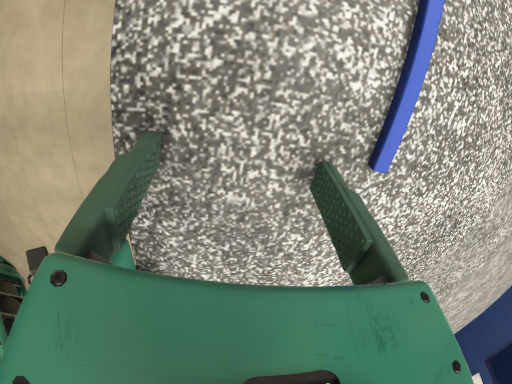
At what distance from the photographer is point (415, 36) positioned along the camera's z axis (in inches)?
3.82

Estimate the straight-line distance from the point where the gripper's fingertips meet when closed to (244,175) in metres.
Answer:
0.011

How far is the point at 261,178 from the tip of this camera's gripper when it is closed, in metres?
0.019

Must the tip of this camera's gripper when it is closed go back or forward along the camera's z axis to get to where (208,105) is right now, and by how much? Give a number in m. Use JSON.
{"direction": "back", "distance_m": 0.022}

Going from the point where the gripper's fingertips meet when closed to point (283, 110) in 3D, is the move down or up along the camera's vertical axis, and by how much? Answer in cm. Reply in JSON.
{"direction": "up", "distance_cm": 2.6}

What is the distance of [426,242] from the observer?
22.4 centimetres

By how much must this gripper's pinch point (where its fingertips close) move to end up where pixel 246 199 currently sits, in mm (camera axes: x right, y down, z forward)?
(3, 24, 18)

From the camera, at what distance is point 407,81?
111 mm

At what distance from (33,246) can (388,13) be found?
2345 mm

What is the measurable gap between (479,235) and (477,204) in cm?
9.8

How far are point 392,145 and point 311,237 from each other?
3.85 inches

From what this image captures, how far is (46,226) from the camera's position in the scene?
1224 mm

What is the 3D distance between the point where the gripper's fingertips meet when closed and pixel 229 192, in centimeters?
2.5

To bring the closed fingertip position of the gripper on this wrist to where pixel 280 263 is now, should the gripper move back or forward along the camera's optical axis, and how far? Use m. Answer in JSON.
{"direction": "forward", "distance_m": 0.064}

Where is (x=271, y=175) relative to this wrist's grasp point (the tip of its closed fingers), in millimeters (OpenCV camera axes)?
(19, 9, 8)

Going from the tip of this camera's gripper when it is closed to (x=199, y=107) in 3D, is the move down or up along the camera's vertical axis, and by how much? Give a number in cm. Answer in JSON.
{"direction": "up", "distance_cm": 2.7}

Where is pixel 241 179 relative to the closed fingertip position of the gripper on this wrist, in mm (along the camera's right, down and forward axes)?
(0, 11, 8)

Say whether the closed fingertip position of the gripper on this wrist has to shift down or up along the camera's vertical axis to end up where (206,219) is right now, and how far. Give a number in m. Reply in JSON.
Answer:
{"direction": "down", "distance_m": 0.039}

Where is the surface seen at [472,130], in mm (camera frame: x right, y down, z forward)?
(187, -53, 142)

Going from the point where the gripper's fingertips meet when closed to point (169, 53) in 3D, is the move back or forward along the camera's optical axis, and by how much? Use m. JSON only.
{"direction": "back", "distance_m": 0.042}
